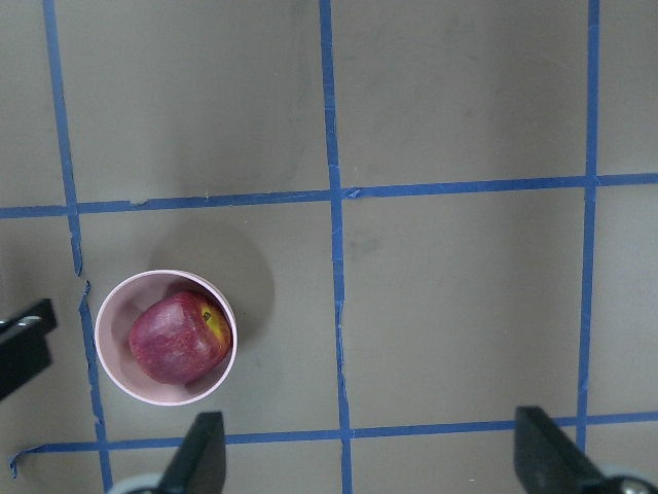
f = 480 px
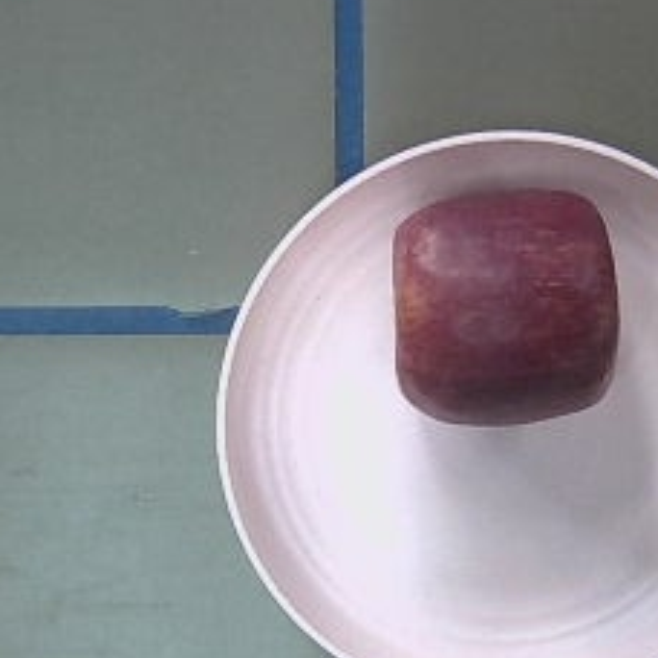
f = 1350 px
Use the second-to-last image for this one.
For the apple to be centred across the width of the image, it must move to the right.
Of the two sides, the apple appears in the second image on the right.
